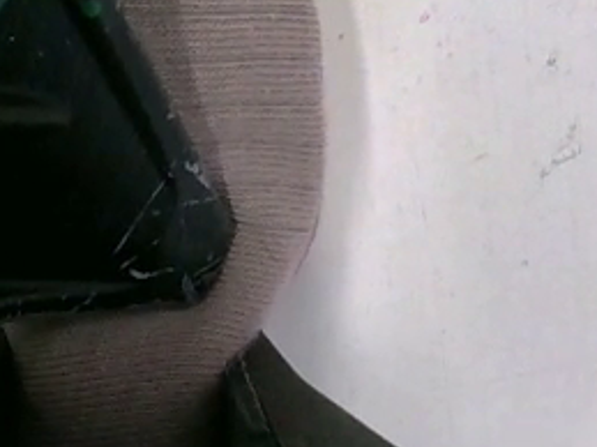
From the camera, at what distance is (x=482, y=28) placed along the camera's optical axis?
0.476 feet

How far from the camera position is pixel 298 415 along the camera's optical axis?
0.101 m

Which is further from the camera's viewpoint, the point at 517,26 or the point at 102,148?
the point at 517,26

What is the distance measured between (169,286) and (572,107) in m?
0.076

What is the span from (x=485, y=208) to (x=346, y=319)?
3.0 cm

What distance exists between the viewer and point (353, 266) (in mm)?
159

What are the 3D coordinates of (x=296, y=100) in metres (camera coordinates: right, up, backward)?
(-0.001, 0.018, -0.130)

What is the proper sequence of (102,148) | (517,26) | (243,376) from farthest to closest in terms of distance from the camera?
1. (517,26)
2. (243,376)
3. (102,148)

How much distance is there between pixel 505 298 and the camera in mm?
164

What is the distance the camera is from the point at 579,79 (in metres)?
0.150

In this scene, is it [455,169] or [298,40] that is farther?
[455,169]

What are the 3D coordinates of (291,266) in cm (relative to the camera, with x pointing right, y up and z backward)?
(-0.1, -0.6, -13.0)

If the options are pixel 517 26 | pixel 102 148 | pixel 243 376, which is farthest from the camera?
pixel 517 26

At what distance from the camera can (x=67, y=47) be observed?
8.4 cm

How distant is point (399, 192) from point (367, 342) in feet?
0.094

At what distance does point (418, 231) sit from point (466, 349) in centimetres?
2.5

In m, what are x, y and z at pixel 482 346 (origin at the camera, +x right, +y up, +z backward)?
(0.032, -0.022, -0.167)

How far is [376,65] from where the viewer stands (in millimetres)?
145

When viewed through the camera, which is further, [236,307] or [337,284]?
[337,284]

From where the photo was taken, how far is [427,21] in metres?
0.144

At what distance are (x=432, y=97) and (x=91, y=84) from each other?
7.3 cm

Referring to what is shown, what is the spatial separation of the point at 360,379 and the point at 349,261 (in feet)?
0.077

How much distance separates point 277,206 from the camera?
0.416 ft
